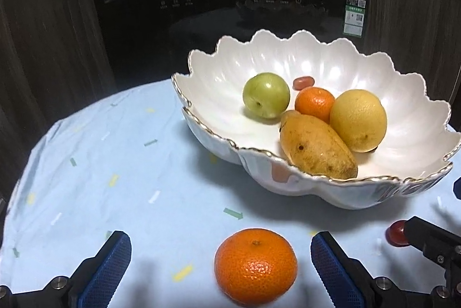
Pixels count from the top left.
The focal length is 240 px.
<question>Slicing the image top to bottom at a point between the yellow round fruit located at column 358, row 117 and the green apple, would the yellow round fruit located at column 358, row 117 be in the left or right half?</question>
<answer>right</answer>
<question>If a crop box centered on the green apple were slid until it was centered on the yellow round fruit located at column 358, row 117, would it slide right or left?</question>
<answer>right</answer>
